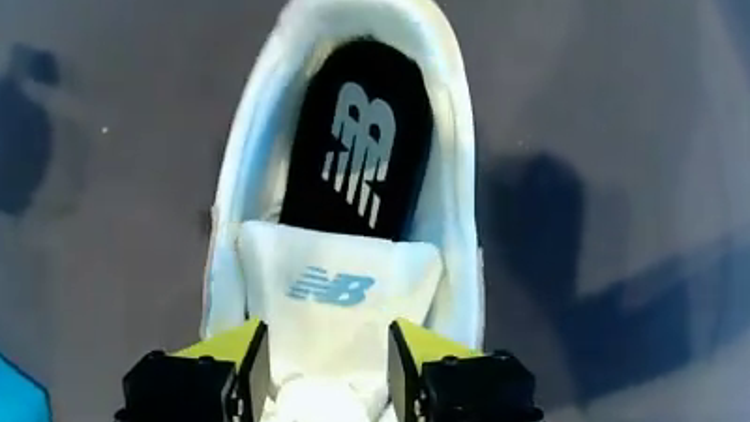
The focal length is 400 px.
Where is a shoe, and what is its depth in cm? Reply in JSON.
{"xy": [344, 207], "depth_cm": 17.3}
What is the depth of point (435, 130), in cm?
13.3
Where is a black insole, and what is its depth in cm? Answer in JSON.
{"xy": [364, 128], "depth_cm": 16.8}
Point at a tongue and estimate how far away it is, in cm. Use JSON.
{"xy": [327, 293], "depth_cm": 11.6}
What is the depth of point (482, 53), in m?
0.207
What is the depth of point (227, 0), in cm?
21.5
